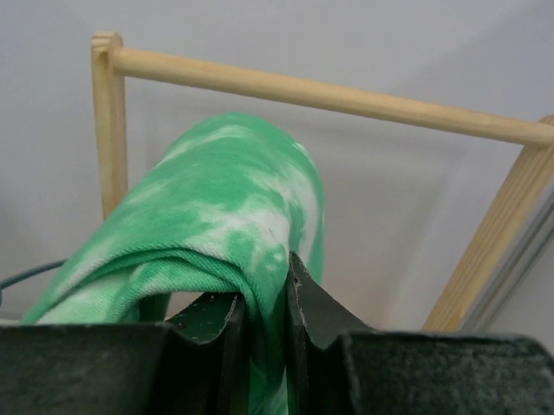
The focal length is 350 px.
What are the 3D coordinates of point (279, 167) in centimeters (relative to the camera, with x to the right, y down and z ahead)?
(0.1, -1.5, 13.3)

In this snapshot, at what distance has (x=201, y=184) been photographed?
0.106 metres

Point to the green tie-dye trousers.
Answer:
(217, 207)

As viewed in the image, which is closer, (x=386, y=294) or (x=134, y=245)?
(x=134, y=245)

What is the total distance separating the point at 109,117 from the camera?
1.187 ft

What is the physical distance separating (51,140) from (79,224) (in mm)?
158

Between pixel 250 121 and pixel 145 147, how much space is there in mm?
463

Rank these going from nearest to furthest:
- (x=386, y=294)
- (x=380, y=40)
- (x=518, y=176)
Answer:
(x=518, y=176)
(x=380, y=40)
(x=386, y=294)

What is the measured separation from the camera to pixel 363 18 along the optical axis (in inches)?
18.56

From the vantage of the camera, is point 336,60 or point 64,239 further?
point 64,239

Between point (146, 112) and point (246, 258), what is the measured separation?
0.500 meters

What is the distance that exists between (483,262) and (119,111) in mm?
521

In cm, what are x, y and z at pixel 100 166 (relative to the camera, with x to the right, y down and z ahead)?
(-19.8, -4.6, 38.9)

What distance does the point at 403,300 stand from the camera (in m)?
0.749

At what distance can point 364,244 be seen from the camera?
2.193ft

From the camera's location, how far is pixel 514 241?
678mm

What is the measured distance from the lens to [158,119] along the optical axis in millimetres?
534

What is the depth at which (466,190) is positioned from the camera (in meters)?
0.616
